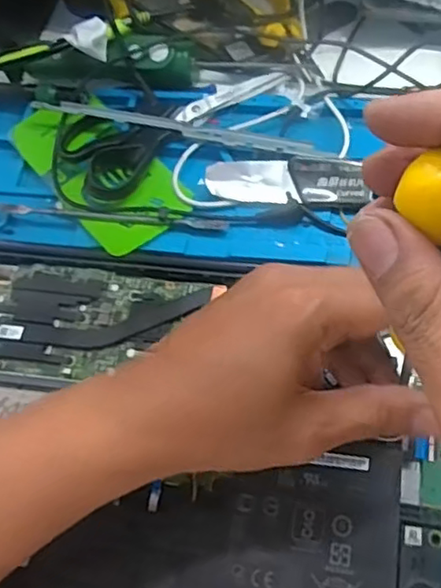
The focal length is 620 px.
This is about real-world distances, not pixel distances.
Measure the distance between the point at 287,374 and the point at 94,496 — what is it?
0.10m

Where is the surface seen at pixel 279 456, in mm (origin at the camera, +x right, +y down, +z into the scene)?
(26, 69, 271)

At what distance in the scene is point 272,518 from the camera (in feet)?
1.11

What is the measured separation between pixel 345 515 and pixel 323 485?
19 mm

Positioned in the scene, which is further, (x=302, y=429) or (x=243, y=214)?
(x=243, y=214)

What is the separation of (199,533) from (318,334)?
146 millimetres

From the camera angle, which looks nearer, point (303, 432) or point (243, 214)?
point (303, 432)

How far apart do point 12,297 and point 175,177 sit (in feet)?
0.44

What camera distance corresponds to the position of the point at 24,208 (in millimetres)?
449

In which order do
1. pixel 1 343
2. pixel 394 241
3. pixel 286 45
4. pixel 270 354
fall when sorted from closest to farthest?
pixel 394 241 → pixel 270 354 → pixel 1 343 → pixel 286 45

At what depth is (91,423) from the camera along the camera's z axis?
0.28 metres

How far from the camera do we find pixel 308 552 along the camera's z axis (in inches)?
12.86

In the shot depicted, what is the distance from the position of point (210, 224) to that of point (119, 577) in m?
0.21

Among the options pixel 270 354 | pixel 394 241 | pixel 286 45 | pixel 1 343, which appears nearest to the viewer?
pixel 394 241

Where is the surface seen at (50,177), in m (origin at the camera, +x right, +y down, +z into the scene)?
(-0.121, -0.085, 0.455)

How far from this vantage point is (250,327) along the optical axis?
0.856 ft

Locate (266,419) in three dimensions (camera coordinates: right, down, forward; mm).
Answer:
(20, 52, 263)

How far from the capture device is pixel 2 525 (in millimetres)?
280

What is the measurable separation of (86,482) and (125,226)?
19.2 centimetres

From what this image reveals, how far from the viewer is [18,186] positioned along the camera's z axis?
1.514ft

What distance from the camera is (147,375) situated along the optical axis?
0.28 m

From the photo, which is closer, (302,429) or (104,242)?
(302,429)

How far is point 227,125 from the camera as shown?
448 mm
